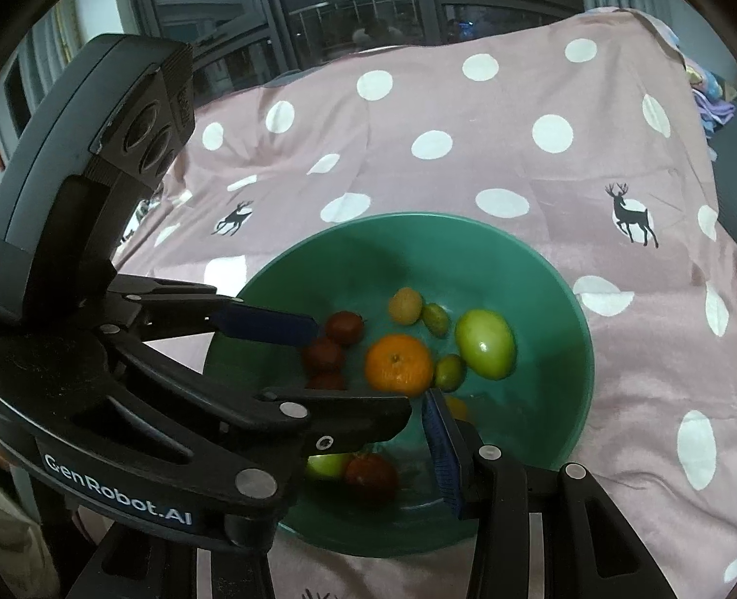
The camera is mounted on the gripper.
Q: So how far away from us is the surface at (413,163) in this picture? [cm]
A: 43.1 centimeters
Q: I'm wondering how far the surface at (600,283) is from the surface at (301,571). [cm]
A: 33.1 centimeters
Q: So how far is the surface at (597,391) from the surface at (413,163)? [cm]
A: 39.8 centimeters
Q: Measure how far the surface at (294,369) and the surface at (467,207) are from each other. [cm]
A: 26.6 centimeters
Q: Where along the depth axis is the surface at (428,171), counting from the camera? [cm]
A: 40.9 centimeters
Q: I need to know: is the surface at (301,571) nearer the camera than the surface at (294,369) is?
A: yep
